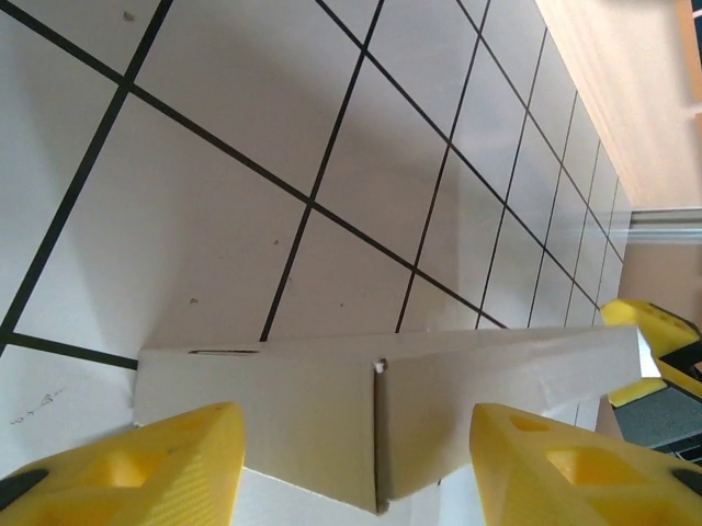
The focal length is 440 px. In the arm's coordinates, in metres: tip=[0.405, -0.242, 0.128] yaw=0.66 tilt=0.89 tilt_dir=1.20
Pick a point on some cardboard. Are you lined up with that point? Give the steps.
Cardboard: at (359, 419)
Going straight down, the gripper lands at: (355, 423)
Error right in the image ≈ -0.005 m
Error up in the image ≈ 0.004 m
Image right, in the arm's axes = (cos(yaw), sin(yaw)) = (cos(0.66), sin(0.66)) = (0.790, 0.613)
Image up, in the arm's axes = (-sin(yaw), cos(yaw)) = (-0.613, 0.790)
Move = error right · image right + error up · image up = -0.005 · (0.790, 0.613) + 0.004 · (-0.613, 0.790) = (-0.006, 0.000) m
Target = tip + move = (0.405, -0.242) + (-0.006, 0.000) = (0.399, -0.242) m
Length of the move = √((-0.006)² + 0.000²) = 0.006 m
Lined up (within 0.02 m)? 0.006 < 0.02, so yes
